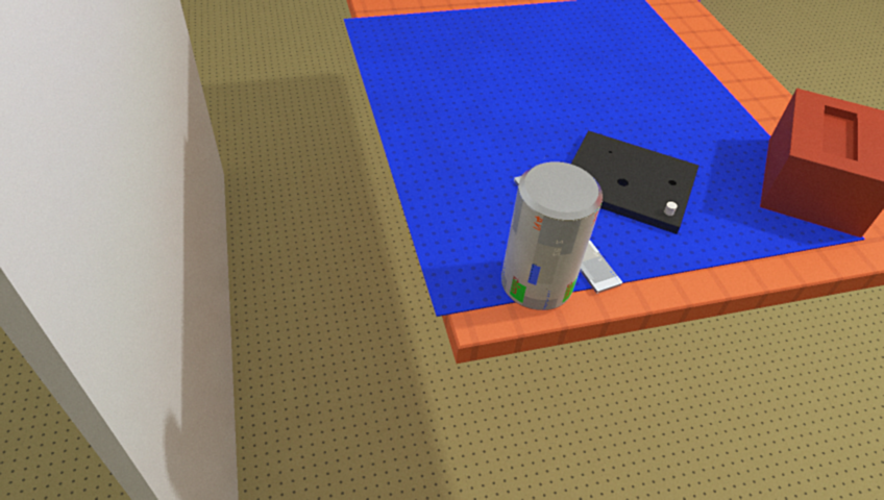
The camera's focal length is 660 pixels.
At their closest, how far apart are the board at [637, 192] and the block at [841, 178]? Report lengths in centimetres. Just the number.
7
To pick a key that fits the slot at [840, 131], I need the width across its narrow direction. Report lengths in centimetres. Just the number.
3
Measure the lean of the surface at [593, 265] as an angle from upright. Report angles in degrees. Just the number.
90
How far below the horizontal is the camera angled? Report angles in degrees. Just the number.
48
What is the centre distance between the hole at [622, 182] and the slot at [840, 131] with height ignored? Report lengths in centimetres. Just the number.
21
